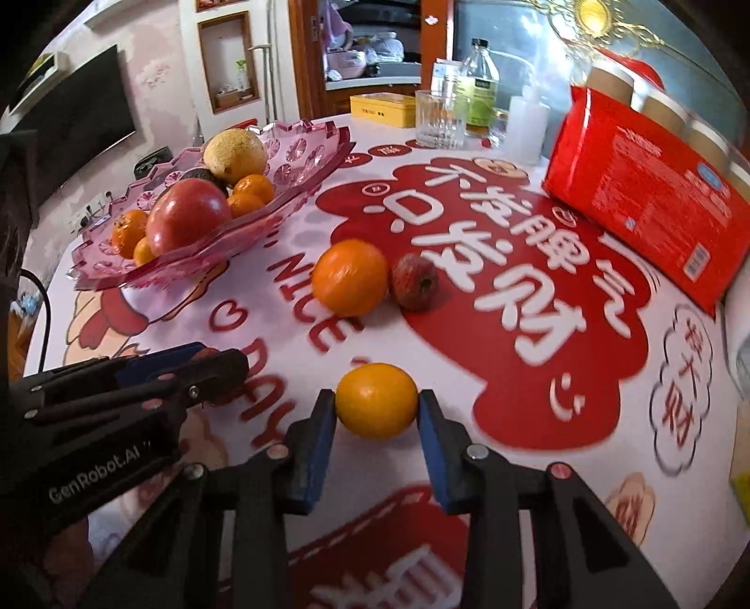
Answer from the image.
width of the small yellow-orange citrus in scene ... 0.03m.
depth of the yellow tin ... 0.45m.
